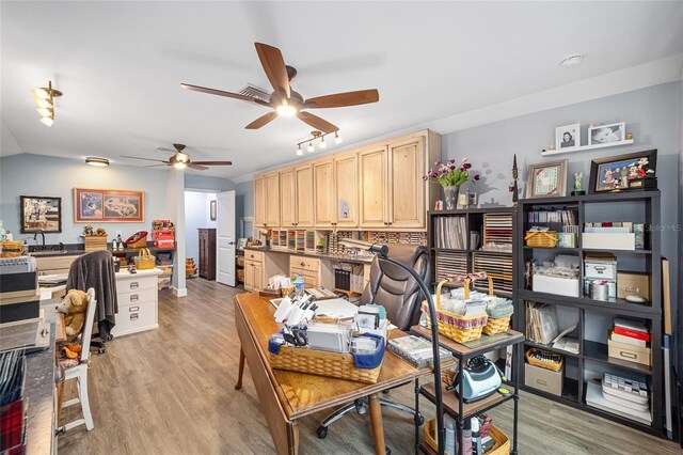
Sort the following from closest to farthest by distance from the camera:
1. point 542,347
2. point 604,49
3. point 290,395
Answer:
point 290,395
point 604,49
point 542,347

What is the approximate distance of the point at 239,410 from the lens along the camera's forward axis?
229cm

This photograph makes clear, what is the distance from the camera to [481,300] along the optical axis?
4.85 feet

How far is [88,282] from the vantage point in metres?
3.22

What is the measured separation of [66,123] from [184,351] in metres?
2.89

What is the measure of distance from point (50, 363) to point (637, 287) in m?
3.36

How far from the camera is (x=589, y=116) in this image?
8.34ft

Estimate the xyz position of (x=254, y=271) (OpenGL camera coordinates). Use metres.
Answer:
(-1.69, -0.86, -5.87)

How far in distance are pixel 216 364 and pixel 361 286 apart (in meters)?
1.95

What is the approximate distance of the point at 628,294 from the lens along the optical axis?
7.16 ft

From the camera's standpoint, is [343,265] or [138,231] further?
[138,231]

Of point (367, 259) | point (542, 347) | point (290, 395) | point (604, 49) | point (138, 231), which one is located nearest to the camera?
point (290, 395)

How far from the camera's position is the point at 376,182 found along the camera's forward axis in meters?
3.84

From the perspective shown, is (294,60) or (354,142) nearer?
(294,60)

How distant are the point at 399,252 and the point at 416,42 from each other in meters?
1.47

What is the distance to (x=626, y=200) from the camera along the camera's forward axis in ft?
7.33

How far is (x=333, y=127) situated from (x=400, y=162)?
1.11 meters

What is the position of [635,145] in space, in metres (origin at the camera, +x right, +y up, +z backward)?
(2.26, 0.63, -2.32)

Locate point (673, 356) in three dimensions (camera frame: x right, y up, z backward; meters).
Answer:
(2.46, -0.95, -2.23)

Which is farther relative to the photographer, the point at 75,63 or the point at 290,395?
the point at 75,63

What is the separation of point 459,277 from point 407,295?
87 cm

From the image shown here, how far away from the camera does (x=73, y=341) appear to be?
2.38m

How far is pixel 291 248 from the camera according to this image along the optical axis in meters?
5.40
